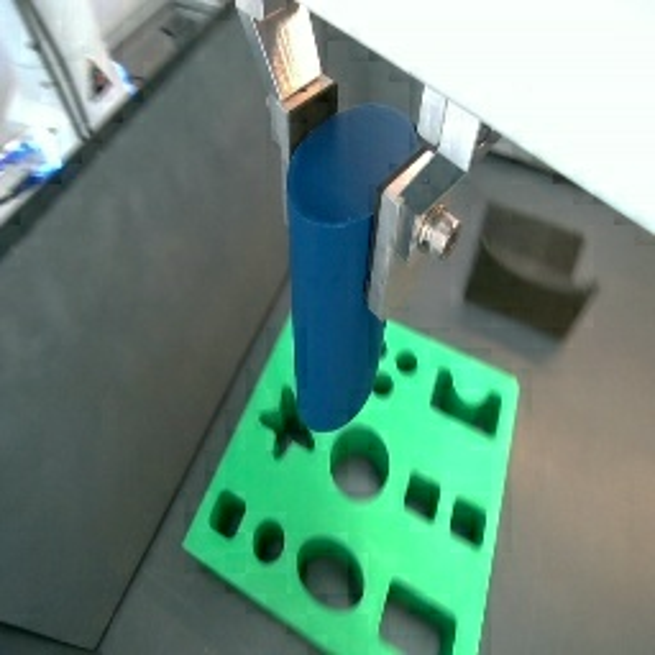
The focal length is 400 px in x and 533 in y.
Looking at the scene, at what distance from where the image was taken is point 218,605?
348 mm

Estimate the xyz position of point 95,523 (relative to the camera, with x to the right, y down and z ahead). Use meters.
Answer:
(-0.192, 0.124, 0.340)

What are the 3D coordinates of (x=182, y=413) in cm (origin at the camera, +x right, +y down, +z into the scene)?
(-13.7, 6.2, 40.2)

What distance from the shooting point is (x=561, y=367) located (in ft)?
1.46

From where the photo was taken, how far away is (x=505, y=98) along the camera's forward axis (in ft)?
0.23

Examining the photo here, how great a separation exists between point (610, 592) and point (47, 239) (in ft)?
1.75

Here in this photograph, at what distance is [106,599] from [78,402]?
130 millimetres

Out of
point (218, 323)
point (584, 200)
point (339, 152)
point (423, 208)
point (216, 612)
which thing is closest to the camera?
point (423, 208)

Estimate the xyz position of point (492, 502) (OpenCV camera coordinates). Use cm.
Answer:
(14.4, 10.8, 33.2)

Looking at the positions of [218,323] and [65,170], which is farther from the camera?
[218,323]

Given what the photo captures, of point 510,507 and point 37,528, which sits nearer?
point 37,528

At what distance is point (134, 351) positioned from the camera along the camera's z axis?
374 mm

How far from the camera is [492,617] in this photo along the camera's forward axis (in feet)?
1.11

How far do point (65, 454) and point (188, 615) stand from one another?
146 mm

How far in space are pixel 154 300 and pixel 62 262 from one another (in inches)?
3.18

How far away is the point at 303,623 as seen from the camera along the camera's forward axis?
0.976ft

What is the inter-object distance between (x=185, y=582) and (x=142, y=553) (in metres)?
0.05

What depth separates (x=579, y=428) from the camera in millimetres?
413

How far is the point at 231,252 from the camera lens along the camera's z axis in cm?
45.4

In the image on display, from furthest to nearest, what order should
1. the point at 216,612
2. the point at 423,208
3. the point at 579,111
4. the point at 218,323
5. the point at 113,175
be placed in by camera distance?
the point at 218,323 > the point at 113,175 > the point at 216,612 > the point at 423,208 > the point at 579,111

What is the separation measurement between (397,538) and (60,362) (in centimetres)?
29.9

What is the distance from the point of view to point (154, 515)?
0.38m

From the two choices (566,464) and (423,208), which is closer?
(423,208)
